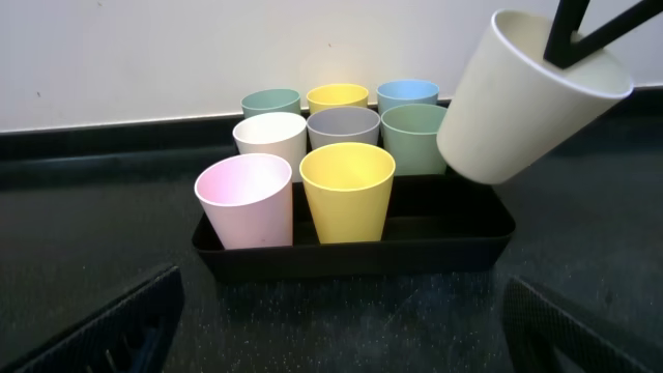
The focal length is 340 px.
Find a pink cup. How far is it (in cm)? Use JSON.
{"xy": [242, 190], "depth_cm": 28.6}
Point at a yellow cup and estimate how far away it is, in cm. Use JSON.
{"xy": [346, 169], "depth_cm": 29.7}
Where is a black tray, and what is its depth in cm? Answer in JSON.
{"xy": [450, 226], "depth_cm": 32.1}
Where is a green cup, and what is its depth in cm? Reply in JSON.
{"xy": [412, 119], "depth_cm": 35.6}
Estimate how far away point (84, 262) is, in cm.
32.5
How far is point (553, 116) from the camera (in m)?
0.17
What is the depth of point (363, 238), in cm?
26.7
